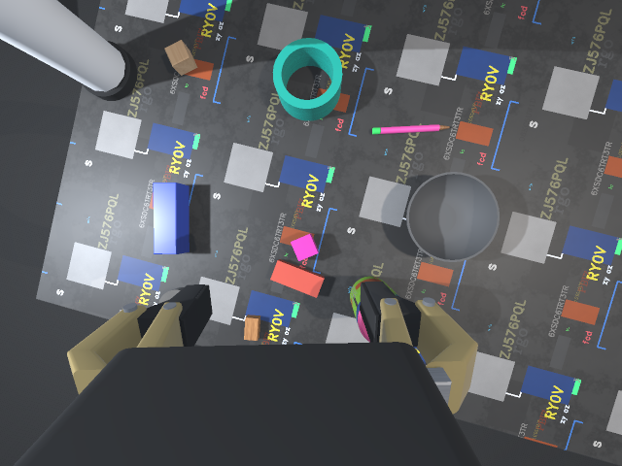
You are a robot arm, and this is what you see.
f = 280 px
Find the distance between the bowl at (x=453, y=216) and the camera. In cm, please. Tell me briefly. Close to 44.0cm.
Estimate how far from the lens the block at (x=304, y=247) is. In cm, please. Answer in a sentence. The camera is 42.6cm from the block at (x=304, y=247).
Estimate the camera's range to the pen at (x=409, y=129). In cm, please. Tell me briefly. Estimated at 43.5cm.
What's the depth to point (x=38, y=131), in cm? Answer in a sentence. It's about 116.0cm away.
Of point (x=64, y=299) and point (x=58, y=99), which one is farther from the camera? Answer in a sentence. Point (x=58, y=99) is further away.
Estimate the distance that separates the bowl at (x=453, y=216) and the pen at (x=409, y=129). In cm, please. Tell me briefly. 15.4cm
What's the distance to point (x=597, y=55) from the camera position, in cm? Tell me briefly. 42.5cm or so.
Depth of point (x=563, y=244) from the viewer, in cm? Tell me briefly. 43.6cm or so.
